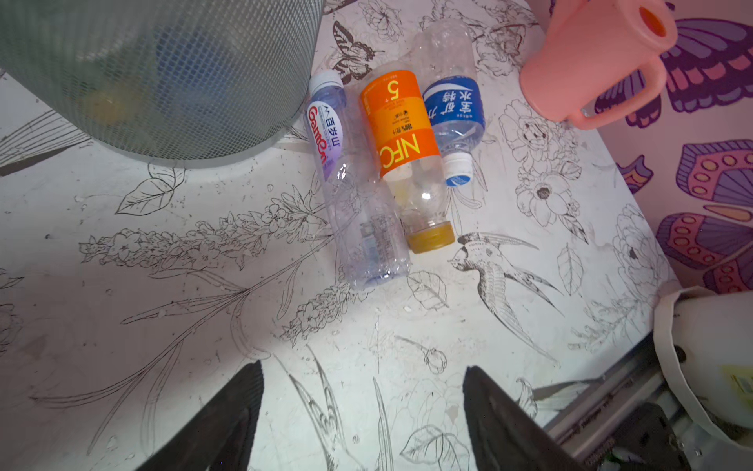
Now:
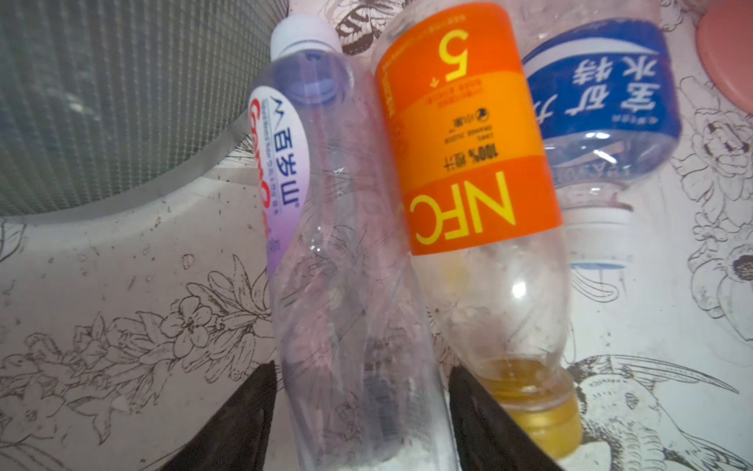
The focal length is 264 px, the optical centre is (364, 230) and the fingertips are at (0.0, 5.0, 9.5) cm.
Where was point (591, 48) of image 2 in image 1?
[447, 87]
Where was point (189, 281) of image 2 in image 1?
[272, 197]
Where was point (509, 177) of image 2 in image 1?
[417, 136]
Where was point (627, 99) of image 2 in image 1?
[461, 108]
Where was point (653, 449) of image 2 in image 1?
[499, 273]
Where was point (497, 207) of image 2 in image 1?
[413, 147]
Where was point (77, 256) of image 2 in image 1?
[214, 185]
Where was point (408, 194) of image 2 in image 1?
[379, 147]
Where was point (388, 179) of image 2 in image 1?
[370, 141]
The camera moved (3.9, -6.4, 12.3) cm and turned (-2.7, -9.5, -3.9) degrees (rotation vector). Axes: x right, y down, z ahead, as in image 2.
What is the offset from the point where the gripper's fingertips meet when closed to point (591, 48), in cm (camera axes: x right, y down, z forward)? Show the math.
Match in image 1: (447, 87)
Lens distortion: small
Without the rotation = (447, 87) rotated by (2.7, 9.5, 3.9) degrees = (513, 67)
Shift in x = 513 - 591 = -78 px
Pixels from centre = 513 - 364 = 149 px
Depth = (focal length × move right - pixels from centre × move ahead) / shift = (264 × 3.9 - 149 × 12.3) / (-78) = (1029.6 - 1832.7) / (-78) = -803.1 / (-78) = 10.3 cm
Right of the camera ≈ 8.9 cm
Down from the camera ≈ -6.7 cm
Offset = (right, down, depth) - fingertips = (8.9, -6.7, 10.3) - (0.0, 5.0, 9.5) = (8.9, -11.7, 0.8) cm
Between the fingers? no
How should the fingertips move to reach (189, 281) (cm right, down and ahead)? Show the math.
Match in image 1: (272, 197)
Lens distortion: small
Without the rotation = (272, 197) rotated by (2.7, 9.5, 3.9) degrees = (321, 181)
Shift in x = 321 - 189 = 132 px
Pixels from centre = 321 - 364 = -43 px
Depth = (focal length × move right - pixels from centre × move ahead) / shift = (264 × 3.9 - (-43) × 12.3) / 132 = (1029.6 - (-528.9)) / 132 = 1558.5 / 132 = 11.8 cm
Right of the camera ≈ -7.8 cm
Down from the camera ≈ 2.1 cm
Offset = (right, down, depth) - fingertips = (-7.8, 2.1, 11.8) - (0.0, 5.0, 9.5) = (-7.8, -2.9, 2.3) cm
Between the fingers? no
